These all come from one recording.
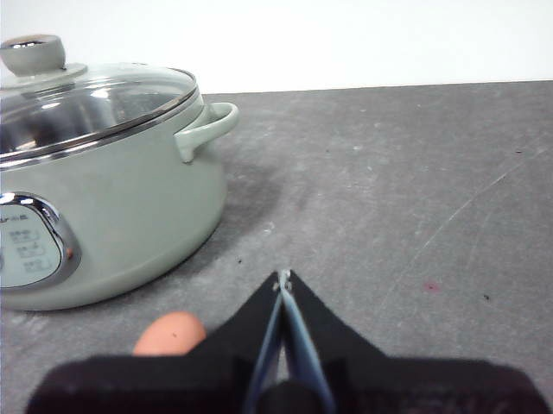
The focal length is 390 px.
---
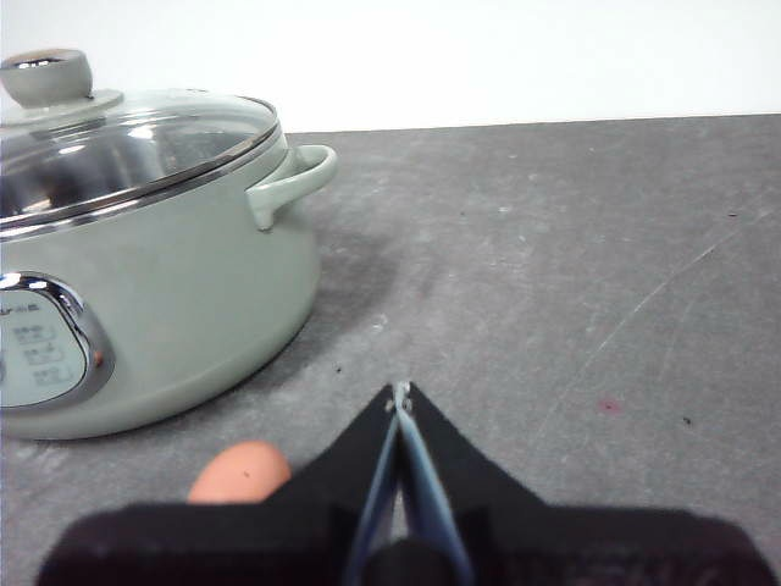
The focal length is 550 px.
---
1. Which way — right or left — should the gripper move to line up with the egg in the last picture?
left
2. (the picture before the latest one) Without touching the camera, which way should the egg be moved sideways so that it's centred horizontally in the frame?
right
